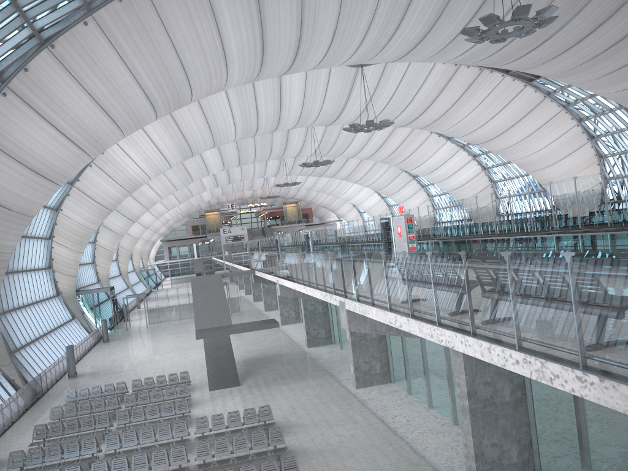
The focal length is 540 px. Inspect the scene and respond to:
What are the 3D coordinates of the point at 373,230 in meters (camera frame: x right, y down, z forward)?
(3.17, -0.28, 29.11)

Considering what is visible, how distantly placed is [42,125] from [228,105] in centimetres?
1983

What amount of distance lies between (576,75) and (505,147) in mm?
17293

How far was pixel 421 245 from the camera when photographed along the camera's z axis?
19.4 metres

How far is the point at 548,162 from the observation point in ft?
174

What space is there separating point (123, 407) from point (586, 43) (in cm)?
3208

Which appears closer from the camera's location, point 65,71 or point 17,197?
point 65,71

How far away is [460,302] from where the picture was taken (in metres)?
6.89

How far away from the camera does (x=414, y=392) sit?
20.7 meters

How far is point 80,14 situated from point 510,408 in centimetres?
2042

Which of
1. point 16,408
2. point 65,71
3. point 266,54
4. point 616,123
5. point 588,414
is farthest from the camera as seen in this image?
point 616,123

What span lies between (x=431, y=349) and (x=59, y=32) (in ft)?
60.6

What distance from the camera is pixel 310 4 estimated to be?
2566cm

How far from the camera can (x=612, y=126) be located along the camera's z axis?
153ft

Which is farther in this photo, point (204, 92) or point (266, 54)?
point (204, 92)

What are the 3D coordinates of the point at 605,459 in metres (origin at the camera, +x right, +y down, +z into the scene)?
(5.87, 4.51, 10.94)

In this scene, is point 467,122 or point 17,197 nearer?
point 17,197

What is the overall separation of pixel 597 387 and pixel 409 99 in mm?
44883

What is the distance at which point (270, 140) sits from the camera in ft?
204

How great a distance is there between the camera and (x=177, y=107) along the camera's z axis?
30290 millimetres

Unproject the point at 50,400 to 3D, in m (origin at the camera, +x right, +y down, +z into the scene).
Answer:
(-12.85, 8.06, 26.53)

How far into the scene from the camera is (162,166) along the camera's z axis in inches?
1794

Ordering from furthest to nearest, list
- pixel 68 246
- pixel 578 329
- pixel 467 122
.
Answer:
pixel 467 122 → pixel 68 246 → pixel 578 329
